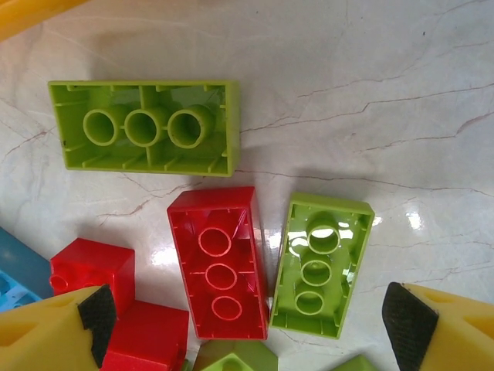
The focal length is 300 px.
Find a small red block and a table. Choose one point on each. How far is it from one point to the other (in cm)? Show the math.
Small red block: at (93, 267), depth ~ 13.6 cm
Table: at (401, 116), depth ~ 11.2 cm
Offset in the image plane ~ 14.1 cm
Depth offset = 13.6 - 11.2 = 2.4 cm
Distance = sqrt(offset in the image plane**2 + depth offset**2) = sqrt(14.1**2 + 2.4**2) = 14.3 cm
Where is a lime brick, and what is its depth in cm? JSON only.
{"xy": [320, 267], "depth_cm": 13.0}
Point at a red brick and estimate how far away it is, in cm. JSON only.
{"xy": [220, 263], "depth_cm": 12.0}
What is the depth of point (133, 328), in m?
0.147
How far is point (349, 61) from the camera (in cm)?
10.8
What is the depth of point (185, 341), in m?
0.164
